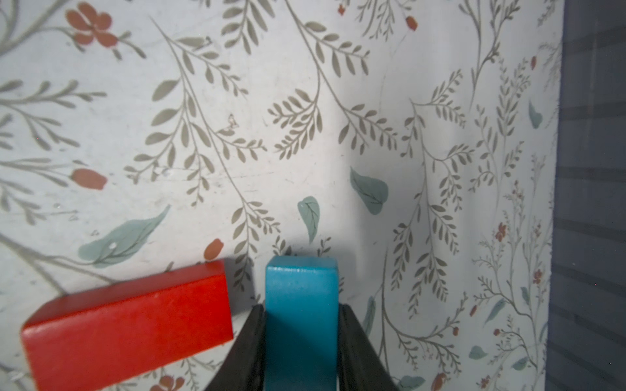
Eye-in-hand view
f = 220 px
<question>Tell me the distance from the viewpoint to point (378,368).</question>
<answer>around 6.1 cm</answer>
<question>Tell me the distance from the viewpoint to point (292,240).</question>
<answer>around 11.3 cm</answer>
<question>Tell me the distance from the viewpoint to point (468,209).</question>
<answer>around 16.3 cm</answer>
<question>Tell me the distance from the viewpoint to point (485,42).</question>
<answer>around 14.5 cm</answer>
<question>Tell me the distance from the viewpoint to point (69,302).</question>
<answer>around 7.8 cm</answer>
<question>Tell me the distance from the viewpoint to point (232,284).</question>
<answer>around 10.5 cm</answer>
